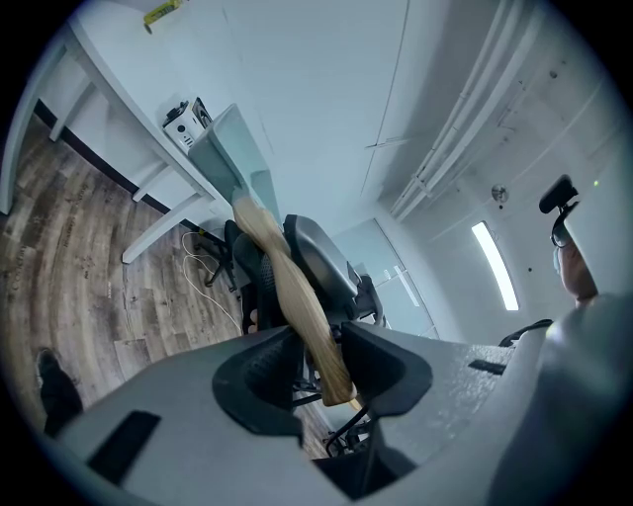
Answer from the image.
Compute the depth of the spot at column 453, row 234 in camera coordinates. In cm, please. Around 202.7cm.
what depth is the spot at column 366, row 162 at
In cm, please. Around 162.6cm.
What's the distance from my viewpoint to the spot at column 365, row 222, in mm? Around 2586mm.
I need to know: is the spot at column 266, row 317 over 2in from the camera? Yep.
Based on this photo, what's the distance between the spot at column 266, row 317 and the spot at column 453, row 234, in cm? Around 305.3cm.
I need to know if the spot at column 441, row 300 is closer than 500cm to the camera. Yep.
